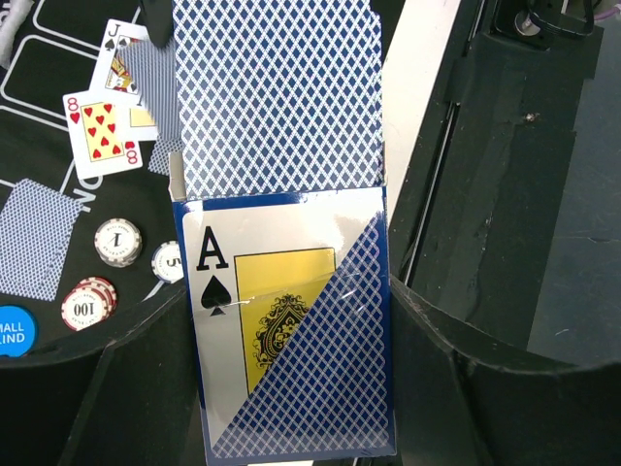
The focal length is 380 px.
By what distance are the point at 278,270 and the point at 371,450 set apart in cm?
6.8

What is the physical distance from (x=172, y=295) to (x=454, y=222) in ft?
1.122

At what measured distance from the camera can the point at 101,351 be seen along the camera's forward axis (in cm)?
7.1

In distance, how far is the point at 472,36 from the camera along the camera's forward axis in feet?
1.371

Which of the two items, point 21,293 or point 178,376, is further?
point 21,293

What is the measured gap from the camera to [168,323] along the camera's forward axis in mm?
98

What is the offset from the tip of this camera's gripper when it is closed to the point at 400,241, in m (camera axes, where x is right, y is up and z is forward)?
(0.099, 0.013, 0.240)

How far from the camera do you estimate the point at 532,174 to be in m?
0.406

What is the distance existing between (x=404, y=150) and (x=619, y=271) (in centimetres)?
26.4

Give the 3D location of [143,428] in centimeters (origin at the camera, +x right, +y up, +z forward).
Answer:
(-3.7, -4.2, 8.4)

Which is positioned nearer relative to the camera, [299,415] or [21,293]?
[299,415]

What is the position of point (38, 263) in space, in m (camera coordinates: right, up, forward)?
(-0.255, -0.025, 0.356)

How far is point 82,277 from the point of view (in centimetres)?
35.8

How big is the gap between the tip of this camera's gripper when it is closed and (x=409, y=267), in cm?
26.2

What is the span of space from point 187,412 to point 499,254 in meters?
0.366

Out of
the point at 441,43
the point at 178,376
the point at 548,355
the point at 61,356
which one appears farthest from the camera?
the point at 441,43

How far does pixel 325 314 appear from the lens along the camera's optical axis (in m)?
0.121

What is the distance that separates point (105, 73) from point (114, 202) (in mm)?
132

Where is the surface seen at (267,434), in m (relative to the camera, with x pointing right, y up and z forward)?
(-0.013, -0.064, 0.123)

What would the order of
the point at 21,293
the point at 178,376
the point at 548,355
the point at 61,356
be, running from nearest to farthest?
1. the point at 61,356
2. the point at 178,376
3. the point at 21,293
4. the point at 548,355

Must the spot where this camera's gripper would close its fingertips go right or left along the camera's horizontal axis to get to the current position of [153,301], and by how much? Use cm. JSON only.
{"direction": "left", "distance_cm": 3.9}

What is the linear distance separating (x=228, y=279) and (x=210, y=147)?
0.134 ft

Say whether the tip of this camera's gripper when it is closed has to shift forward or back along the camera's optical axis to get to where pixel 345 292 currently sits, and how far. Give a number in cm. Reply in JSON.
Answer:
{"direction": "back", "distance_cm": 2.9}

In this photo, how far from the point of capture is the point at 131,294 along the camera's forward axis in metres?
0.360

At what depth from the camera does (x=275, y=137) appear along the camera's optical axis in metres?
0.118

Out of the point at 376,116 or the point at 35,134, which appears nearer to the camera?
the point at 376,116

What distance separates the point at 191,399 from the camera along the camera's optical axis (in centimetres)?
11.8
